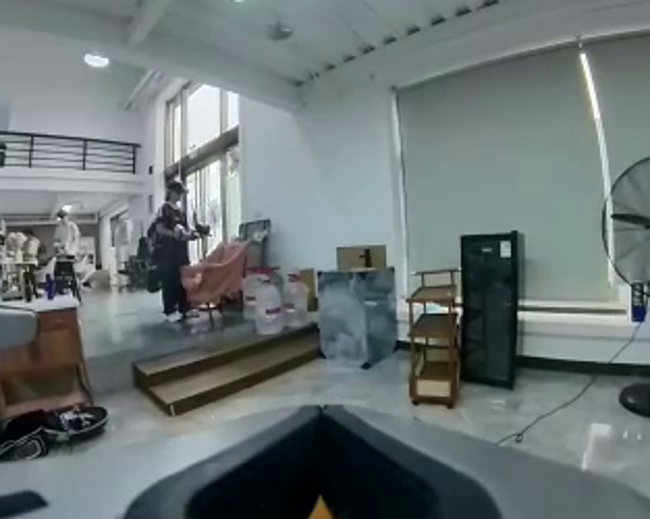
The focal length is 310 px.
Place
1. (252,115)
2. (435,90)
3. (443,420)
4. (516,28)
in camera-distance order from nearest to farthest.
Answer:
(443,420)
(516,28)
(435,90)
(252,115)

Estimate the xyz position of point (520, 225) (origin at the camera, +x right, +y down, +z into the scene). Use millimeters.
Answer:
(1623, -288, 2369)

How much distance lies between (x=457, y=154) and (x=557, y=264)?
4.209ft

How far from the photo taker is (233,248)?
140.11 inches

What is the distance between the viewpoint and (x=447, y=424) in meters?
1.594

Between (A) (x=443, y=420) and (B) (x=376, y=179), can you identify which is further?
(B) (x=376, y=179)

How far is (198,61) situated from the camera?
2.524m

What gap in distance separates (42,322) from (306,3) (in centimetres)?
294.0

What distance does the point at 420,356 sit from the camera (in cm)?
263.7

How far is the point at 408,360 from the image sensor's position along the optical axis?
8.770 feet

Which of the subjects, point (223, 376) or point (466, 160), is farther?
point (466, 160)

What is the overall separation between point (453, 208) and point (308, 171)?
1740mm

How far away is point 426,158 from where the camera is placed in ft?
9.404

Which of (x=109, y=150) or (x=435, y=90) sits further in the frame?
(x=109, y=150)

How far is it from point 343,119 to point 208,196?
11.399ft

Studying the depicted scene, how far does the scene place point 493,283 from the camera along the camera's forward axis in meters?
1.961

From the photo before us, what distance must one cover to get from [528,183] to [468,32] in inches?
55.15

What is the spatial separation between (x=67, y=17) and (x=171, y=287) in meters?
2.708

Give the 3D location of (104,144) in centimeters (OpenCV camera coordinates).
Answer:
(-586.8, -310.3, 710.9)

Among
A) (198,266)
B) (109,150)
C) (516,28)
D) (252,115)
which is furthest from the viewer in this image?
(109,150)

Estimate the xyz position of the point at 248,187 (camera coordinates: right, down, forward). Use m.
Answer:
(-1.102, -1.033, 4.382)

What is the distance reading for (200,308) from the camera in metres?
3.793

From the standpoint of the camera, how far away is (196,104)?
607.5 centimetres
